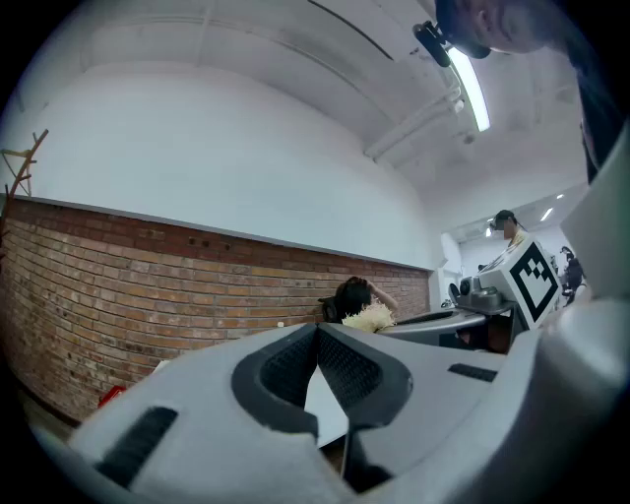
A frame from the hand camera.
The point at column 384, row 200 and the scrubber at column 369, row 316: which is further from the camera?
the point at column 384, row 200

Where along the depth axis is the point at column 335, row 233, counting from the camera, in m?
about 1.039 meters

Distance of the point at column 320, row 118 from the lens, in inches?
about 53.3 inches

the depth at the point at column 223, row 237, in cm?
about 77.0 centimeters

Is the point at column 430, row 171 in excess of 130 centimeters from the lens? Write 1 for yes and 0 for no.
1

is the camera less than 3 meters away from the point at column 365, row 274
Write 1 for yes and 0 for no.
1

